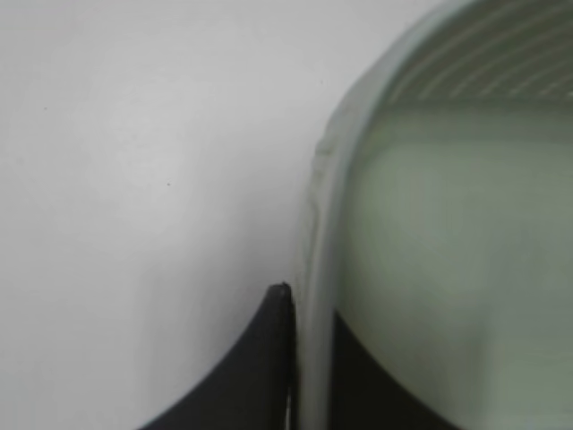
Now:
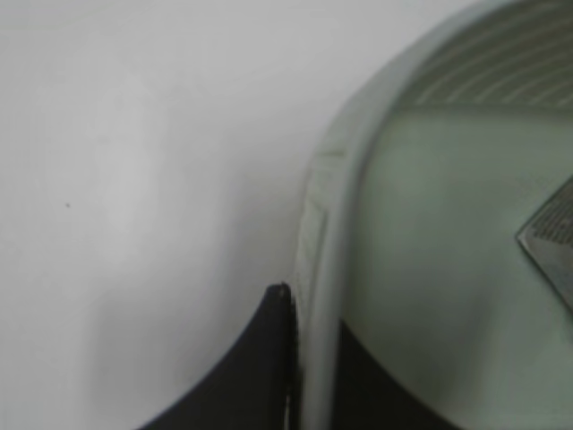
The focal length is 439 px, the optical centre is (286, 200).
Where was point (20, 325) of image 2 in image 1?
out of view
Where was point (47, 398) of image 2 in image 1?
[129, 40]
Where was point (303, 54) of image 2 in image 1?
out of view
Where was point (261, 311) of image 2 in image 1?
on the gripper
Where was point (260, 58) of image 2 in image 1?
out of view
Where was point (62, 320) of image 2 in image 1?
out of view
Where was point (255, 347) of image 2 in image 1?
on the gripper
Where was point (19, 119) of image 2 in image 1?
out of view
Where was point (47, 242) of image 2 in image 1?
out of view
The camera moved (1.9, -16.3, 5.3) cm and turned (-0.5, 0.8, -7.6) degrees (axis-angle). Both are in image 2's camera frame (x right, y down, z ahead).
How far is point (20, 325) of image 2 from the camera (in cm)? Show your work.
In image 1: out of view, so can't triangulate
Depth by eye ≈ 16.0 cm
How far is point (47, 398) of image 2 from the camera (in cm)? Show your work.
In image 1: (129, 40)
Lens distortion: small
Without the rotation = (129, 40) rotated by (0.5, -0.8, 7.6) degrees = (145, 15)
Parallax in y = 15 − 398 = -383 px
Pixels from centre = 15 − 200 = -185 px
Depth = (focal length × move down − pixels from centre × move ahead) / parallax = (439 × (-16.3) − (-185) × 5.3) / (-383) = (-7155.7 − (-980.5)) / (-383) = -6175.2 / (-383) = 16.1 cm
